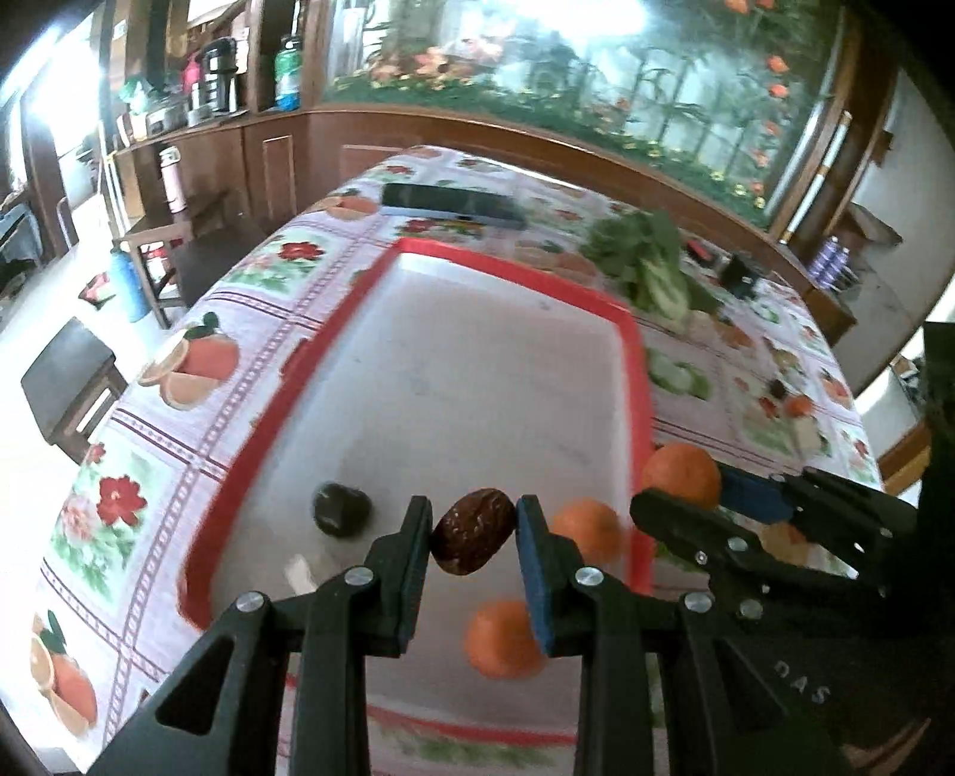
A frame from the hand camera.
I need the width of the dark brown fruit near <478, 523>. 2.0 cm
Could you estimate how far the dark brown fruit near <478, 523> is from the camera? 11.0 cm
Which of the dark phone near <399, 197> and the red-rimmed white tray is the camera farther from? The dark phone
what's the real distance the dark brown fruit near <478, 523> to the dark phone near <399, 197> 36.6 cm
